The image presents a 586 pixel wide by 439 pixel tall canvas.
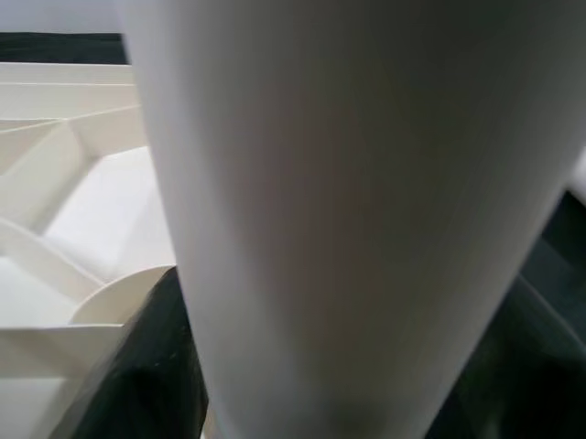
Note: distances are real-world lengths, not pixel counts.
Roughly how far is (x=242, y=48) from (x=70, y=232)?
0.682 feet

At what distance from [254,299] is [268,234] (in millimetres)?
13

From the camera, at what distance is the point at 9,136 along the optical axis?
0.26 meters

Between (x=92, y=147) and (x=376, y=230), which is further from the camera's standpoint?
(x=92, y=147)

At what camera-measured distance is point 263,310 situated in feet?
0.20

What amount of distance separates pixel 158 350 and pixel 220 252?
0.02 meters

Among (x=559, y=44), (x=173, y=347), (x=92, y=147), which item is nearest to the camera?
(x=559, y=44)

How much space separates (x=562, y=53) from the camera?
39 mm

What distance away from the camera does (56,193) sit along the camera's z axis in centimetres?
24.0

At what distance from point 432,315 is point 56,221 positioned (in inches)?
8.94

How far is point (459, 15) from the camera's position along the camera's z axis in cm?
3.7

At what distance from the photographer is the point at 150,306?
68 mm

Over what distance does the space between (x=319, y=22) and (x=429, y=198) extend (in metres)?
0.03

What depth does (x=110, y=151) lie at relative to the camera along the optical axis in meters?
0.28

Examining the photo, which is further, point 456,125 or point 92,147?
point 92,147

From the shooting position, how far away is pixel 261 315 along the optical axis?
0.201 ft

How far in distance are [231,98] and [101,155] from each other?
266 mm

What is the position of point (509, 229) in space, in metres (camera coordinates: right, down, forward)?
(0.031, 0.002, 0.053)

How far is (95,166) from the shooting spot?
26.7 cm

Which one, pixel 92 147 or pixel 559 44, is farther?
pixel 92 147

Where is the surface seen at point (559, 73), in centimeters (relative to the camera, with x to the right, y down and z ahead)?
(2.9, -1.5, 4.1)

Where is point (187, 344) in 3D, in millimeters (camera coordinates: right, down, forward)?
(-19, 23, 66)

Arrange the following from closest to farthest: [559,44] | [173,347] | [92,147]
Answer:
[559,44] < [173,347] < [92,147]
